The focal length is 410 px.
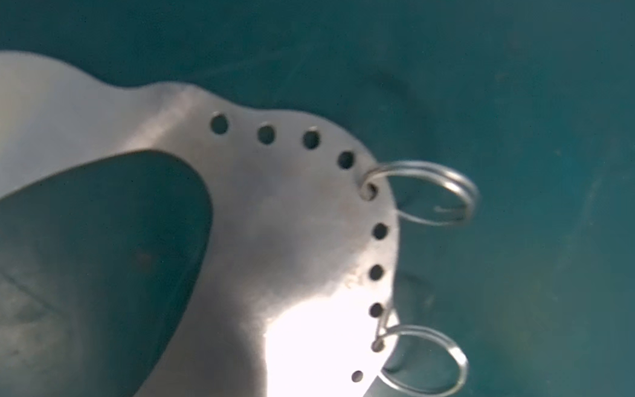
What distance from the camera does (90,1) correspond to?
7.2 centimetres

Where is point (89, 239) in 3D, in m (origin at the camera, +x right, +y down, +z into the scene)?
(-0.047, 0.008, 0.079)

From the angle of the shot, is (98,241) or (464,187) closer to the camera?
(98,241)

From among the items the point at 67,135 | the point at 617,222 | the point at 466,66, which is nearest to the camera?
the point at 67,135

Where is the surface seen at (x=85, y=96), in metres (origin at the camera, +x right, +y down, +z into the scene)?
(-0.044, -0.017, 0.074)

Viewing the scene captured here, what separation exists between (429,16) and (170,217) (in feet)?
0.221

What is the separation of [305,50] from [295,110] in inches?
0.43

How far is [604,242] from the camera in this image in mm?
123

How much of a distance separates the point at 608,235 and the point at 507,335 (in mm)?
38

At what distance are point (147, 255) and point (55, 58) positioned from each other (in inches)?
1.51

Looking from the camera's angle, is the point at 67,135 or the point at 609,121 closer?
the point at 67,135

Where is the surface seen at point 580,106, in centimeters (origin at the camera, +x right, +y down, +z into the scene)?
(6.3, -2.0, 11.0)

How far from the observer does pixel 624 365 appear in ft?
0.454

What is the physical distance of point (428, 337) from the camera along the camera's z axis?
0.363ft

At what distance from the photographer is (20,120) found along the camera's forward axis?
0.234 ft

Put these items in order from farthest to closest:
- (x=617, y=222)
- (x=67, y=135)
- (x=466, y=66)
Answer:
(x=617, y=222) > (x=466, y=66) > (x=67, y=135)

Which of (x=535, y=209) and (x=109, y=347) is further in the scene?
(x=535, y=209)

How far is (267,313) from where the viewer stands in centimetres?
9.3

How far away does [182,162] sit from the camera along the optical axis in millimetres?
82

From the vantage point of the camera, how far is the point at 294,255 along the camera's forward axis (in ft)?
0.304

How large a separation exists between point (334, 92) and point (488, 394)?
0.314 ft

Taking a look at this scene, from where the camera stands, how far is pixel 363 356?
0.343 feet

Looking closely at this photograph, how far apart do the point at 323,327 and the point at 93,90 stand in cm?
7.0
